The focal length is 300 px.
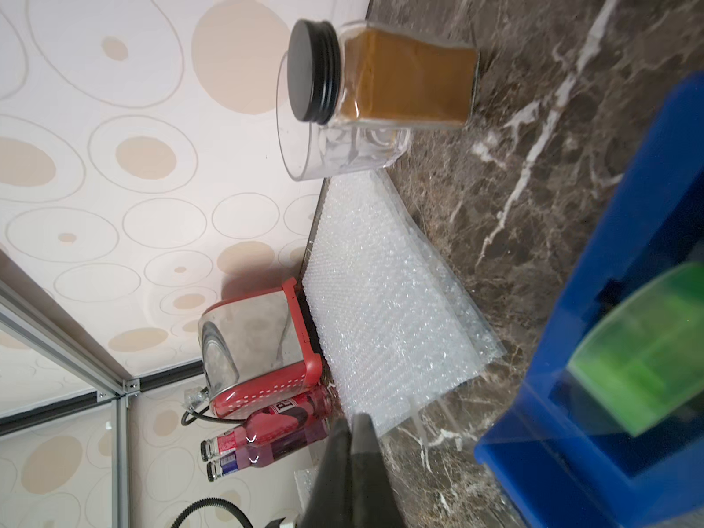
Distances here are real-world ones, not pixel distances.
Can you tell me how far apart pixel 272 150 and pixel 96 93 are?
0.181 m

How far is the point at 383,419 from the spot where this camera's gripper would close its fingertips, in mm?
291

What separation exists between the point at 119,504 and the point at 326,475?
0.897 m

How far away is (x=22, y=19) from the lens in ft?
0.726

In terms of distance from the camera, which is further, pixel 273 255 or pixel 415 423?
pixel 273 255

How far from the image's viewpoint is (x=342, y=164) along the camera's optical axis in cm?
22.3

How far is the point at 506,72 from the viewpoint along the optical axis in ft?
0.528

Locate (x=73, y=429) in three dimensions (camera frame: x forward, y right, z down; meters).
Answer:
(0.716, -0.673, 0.373)

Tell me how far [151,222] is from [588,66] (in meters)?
0.482

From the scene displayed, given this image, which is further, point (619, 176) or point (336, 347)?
point (336, 347)

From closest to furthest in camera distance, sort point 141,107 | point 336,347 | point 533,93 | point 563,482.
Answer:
point 563,482 → point 533,93 → point 141,107 → point 336,347

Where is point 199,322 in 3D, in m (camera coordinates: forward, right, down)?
(0.521, -0.267, 0.095)

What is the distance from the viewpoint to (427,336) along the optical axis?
253 mm

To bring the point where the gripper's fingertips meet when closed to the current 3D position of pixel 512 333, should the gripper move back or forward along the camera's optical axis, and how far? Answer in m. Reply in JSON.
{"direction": "forward", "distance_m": 0.089}

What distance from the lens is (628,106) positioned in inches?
4.69

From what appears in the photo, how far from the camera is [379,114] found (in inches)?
6.10

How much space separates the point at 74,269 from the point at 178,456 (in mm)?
544

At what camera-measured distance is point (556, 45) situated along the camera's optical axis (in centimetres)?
13.8

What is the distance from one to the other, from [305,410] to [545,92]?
527 millimetres

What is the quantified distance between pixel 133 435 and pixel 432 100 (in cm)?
95.8

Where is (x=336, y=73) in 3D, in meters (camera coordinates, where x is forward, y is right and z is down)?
(0.138, -0.007, -0.083)

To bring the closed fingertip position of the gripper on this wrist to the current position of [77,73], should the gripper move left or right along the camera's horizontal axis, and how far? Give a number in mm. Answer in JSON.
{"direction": "left", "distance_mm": 242}

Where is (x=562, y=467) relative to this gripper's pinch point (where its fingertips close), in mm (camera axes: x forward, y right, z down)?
(24, 84, 27)

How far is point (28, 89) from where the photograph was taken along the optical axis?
0.835 ft

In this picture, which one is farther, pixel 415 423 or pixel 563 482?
pixel 415 423

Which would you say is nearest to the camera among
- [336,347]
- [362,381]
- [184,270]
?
[362,381]

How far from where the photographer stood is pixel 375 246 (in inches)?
11.90
